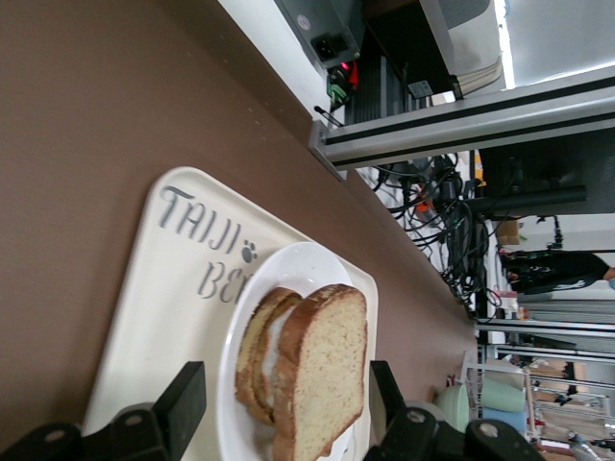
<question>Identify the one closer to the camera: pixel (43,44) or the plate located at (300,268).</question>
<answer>Between pixel (43,44) and the plate located at (300,268), the one more in the foreground is pixel (43,44).</answer>
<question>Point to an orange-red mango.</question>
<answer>I can't see the orange-red mango here.</answer>
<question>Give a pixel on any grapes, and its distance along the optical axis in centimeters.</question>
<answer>I'd need a view that shows the grapes, and this one doesn't.</answer>
